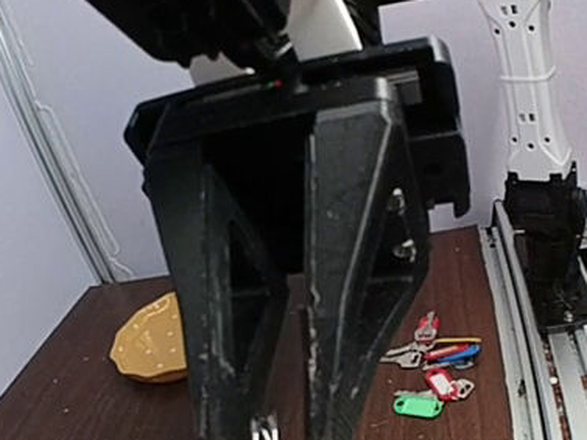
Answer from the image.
**Question:** Please tell me the depth of the surface at (492, 220) as seen from the camera.
**Answer:** 767 mm

**Question:** Distance to the surface at (67, 322) exceeds distance to the surface at (192, 316) by how much?
**Answer:** 724 mm

**Question:** the depth at the surface at (414, 126)?
**Answer:** 146 mm

**Question:** What distance is the surface at (61, 182) from the camera at?
**Answer:** 905 mm

**Question:** The surface at (414, 126) to the surface at (61, 182), how far?
**Answer:** 890 mm

**Question:** Range to the surface at (372, 420)?
**Answer:** 477 mm

**Question:** Calculate the distance from the surface at (8, 131) to the surface at (492, 220).
**Answer:** 821 mm

**Question:** Looking at this photo, what's the depth of the surface at (8, 131)?
**Answer:** 818 mm

